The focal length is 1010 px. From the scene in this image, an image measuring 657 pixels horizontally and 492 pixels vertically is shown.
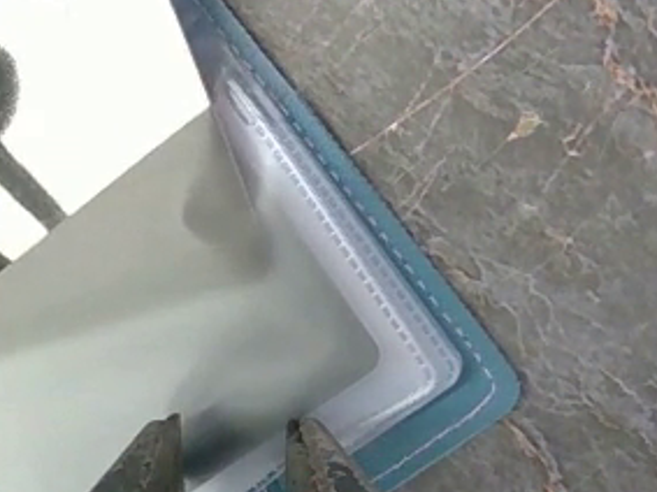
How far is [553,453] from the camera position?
0.515 feet

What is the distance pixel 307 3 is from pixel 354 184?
0.090 ft

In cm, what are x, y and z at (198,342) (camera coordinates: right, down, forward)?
(-2.0, 1.5, 15.0)

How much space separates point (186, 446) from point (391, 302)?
0.038m

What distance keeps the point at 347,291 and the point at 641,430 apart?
50 mm

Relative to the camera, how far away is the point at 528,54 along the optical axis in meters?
0.147

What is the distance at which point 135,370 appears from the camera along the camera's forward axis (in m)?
0.152

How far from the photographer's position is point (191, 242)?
0.488 ft

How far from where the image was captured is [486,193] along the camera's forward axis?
152mm

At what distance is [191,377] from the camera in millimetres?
151

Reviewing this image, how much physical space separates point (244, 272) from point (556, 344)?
4.8cm

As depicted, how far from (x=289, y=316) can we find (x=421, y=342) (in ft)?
0.065

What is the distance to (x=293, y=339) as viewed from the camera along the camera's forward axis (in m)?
0.148

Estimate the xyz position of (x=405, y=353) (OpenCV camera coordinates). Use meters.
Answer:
(0.011, 0.016, 0.149)

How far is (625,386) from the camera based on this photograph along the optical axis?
0.154 metres

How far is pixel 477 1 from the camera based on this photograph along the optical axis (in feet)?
0.483

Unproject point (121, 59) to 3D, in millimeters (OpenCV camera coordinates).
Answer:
(-30, -27, 145)

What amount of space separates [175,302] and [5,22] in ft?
0.156
